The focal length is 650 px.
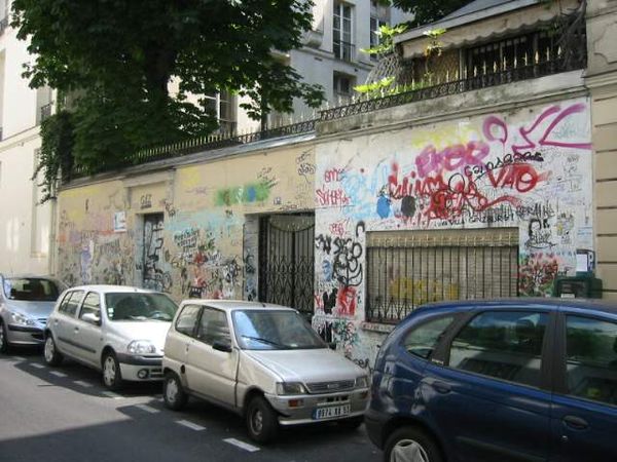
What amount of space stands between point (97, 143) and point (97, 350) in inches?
350

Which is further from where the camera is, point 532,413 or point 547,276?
point 547,276

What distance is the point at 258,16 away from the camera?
17375 millimetres

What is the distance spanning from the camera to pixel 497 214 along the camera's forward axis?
348 inches

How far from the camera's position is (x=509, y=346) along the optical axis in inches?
181

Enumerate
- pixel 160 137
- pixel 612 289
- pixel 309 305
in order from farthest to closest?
pixel 160 137 → pixel 309 305 → pixel 612 289

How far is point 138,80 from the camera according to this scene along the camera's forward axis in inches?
691

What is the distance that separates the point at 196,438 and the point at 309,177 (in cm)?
566

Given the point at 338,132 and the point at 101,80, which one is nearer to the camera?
the point at 338,132

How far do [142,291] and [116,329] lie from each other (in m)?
1.40

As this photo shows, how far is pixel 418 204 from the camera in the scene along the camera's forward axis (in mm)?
9836

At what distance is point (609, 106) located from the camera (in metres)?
7.84

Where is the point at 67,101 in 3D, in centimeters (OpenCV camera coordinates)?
(-802, -433, 2155)

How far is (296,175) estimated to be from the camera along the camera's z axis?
38.8 ft

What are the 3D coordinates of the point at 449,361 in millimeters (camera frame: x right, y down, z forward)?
(1065, 988, 4879)

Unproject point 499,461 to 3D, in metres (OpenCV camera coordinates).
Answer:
(1.28, 1.55, 4.34)

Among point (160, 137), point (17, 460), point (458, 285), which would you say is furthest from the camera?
point (160, 137)

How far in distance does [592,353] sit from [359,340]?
648 centimetres

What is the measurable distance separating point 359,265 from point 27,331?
6727mm

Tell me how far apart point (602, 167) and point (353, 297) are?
4456 millimetres

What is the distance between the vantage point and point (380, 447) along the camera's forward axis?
209 inches

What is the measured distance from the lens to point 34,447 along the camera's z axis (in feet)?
21.7

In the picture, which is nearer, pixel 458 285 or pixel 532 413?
pixel 532 413
